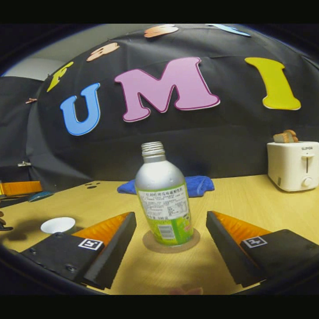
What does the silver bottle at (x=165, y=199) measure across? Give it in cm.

About 6.8 cm.

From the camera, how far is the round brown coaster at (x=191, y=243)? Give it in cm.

The camera is 20.9 cm from the round brown coaster at (x=191, y=243).

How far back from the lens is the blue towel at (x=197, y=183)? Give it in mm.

It's roughly 454 mm from the lens.

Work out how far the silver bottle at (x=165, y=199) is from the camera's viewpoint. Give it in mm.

Estimated at 178 mm.

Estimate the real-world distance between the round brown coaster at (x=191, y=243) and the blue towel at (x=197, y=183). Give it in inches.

It's about 10.4 in.

